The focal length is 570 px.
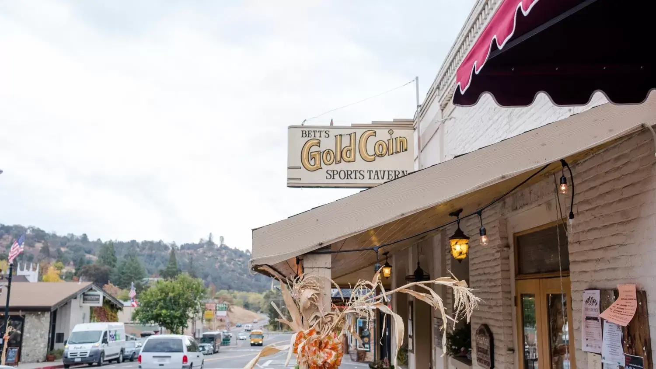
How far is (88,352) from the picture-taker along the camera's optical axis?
24.8 m

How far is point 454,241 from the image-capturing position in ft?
20.4

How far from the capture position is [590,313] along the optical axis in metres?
4.24

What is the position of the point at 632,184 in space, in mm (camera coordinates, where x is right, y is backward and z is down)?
(2029, -3781, 1)

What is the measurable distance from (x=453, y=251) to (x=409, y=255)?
5.73 metres

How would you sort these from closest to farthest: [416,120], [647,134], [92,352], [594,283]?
[647,134] < [594,283] < [416,120] < [92,352]

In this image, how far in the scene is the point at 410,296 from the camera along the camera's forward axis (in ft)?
38.5

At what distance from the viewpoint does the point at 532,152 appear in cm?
367

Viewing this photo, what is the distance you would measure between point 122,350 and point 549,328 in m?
27.3

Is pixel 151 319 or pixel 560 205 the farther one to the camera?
pixel 151 319

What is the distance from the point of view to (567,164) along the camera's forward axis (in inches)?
176

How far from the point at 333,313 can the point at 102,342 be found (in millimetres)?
25370

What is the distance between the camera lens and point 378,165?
9.62m

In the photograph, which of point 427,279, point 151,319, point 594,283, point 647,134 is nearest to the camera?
point 647,134

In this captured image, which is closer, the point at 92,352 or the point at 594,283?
the point at 594,283

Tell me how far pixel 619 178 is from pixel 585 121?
59 centimetres

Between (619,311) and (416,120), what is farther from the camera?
(416,120)

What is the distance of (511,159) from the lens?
12.1ft

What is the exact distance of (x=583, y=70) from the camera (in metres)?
3.94

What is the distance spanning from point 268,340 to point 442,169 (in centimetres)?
6308

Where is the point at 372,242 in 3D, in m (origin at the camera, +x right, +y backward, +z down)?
(0.43, -5.50, 0.57)

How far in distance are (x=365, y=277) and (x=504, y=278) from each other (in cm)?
778

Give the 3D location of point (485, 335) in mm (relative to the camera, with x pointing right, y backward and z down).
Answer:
(1839, -6621, 1757)
